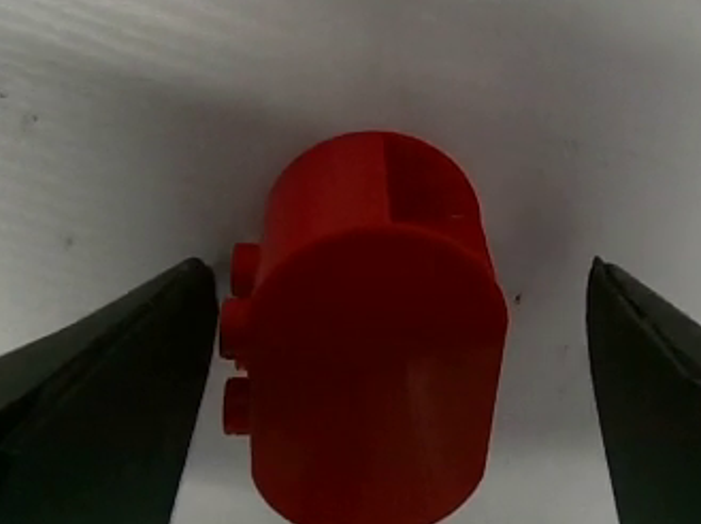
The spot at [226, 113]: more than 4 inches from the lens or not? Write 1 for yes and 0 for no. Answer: 1
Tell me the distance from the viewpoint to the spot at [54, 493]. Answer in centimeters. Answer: 9.5 centimeters.
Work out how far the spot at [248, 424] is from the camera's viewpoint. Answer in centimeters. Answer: 13.8 centimeters.
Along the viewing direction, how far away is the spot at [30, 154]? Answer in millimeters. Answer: 142 millimeters.
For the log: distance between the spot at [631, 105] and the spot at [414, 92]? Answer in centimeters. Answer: 3.8 centimeters.
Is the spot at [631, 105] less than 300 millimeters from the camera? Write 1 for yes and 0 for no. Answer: 1
